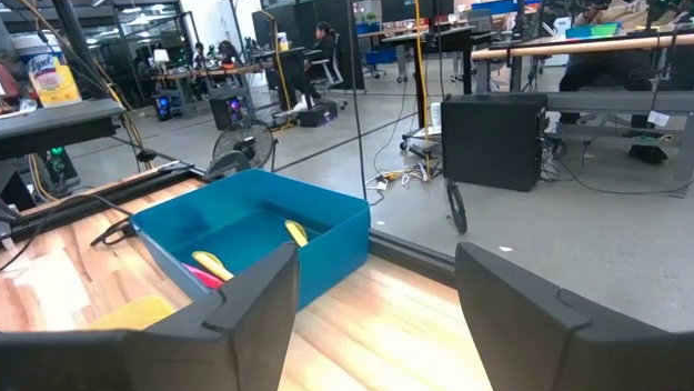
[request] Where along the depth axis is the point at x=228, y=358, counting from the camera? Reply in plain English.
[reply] The depth of the point at x=228, y=358 is 5.5 centimeters.
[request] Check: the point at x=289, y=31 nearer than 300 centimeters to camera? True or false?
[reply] False
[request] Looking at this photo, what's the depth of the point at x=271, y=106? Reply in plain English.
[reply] The distance from the camera to the point at x=271, y=106 is 544.7 centimeters.
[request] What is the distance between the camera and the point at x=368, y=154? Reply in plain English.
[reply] The depth of the point at x=368, y=154 is 342.8 centimeters.
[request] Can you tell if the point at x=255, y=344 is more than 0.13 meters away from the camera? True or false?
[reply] False
